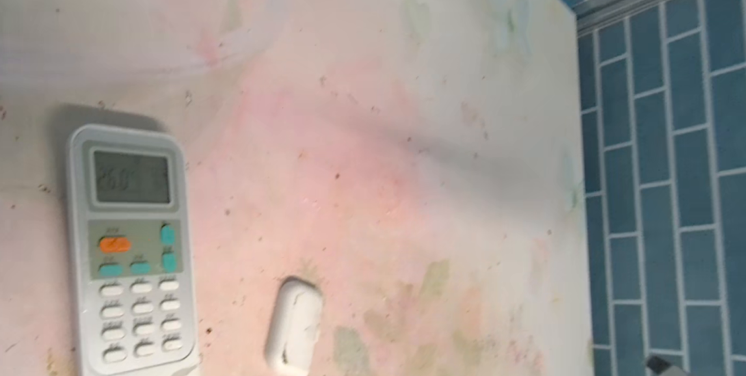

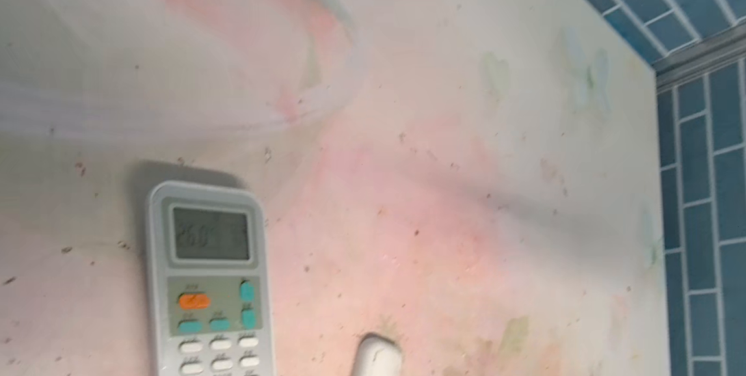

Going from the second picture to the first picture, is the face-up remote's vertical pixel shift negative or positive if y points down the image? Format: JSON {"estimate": "negative"}
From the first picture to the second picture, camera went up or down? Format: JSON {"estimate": "up"}
